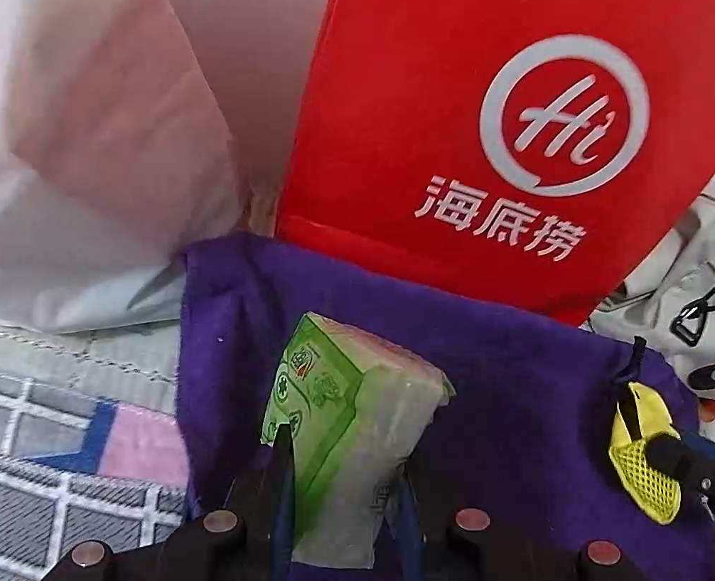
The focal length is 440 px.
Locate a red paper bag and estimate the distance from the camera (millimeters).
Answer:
(529, 68), 156 millimeters

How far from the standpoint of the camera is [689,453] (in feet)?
0.51

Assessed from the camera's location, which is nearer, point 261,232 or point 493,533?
point 493,533

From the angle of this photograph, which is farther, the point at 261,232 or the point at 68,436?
the point at 261,232

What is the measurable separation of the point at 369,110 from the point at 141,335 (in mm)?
161

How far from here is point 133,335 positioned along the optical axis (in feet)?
0.69

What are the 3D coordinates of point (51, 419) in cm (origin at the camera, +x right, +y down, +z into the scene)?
(-14.6, 5.8, 16.4)

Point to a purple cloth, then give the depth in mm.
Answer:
[507,402], 251 mm

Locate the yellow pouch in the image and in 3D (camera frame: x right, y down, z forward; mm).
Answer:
[638,463], at (146, 85, 178)

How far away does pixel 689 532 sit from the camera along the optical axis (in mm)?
204

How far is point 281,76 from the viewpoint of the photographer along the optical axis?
0.851 feet

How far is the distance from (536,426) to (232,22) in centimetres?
31.7

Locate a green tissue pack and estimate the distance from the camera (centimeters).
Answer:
(351,409), 9.3 centimeters

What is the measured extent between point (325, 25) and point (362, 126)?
0.162 feet

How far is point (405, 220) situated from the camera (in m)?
0.23

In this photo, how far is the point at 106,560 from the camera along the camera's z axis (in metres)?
0.06

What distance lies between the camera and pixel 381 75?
16.6 centimetres

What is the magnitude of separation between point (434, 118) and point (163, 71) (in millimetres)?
113

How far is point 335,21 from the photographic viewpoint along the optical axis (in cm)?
14.9

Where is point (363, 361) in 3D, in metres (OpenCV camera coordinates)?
(0.001, 0.016, 0.098)

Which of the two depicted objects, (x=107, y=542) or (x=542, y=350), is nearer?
(x=107, y=542)
